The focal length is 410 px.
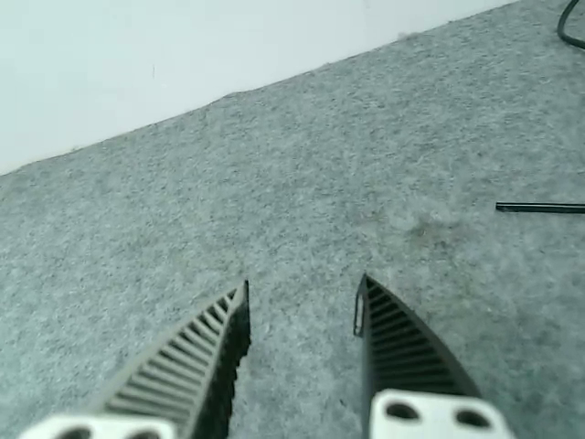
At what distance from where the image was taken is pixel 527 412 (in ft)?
0.550

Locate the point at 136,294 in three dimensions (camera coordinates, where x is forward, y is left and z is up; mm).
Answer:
(286, 106, -52)

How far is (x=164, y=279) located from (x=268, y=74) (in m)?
0.251

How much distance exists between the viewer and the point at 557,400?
16.7cm

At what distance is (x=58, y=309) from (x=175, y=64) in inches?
10.21

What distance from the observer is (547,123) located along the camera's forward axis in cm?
27.3

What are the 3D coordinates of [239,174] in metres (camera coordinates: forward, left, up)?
(0.345, 0.043, 0.038)

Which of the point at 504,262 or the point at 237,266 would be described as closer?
the point at 504,262

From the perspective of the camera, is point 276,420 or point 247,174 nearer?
point 276,420

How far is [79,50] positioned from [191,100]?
0.373ft

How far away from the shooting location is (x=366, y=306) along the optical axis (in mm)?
114

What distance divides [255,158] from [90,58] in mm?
209

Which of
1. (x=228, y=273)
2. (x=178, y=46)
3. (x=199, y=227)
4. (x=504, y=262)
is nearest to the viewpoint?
(x=504, y=262)

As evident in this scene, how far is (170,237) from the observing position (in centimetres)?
31.7

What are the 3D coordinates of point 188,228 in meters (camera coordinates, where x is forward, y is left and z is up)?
(0.318, 0.078, -0.006)

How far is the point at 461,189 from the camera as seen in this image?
0.258 m

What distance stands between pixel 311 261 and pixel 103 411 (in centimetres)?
18.7

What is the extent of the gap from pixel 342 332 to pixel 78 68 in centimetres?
37.9

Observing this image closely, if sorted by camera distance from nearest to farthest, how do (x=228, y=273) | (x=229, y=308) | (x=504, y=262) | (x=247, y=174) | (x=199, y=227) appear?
(x=229, y=308) → (x=504, y=262) → (x=228, y=273) → (x=199, y=227) → (x=247, y=174)

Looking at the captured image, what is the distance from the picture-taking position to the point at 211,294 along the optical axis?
26.4 centimetres

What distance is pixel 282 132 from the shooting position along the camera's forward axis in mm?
369

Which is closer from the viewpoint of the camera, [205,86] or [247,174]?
[247,174]

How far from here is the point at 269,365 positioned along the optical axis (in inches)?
8.56
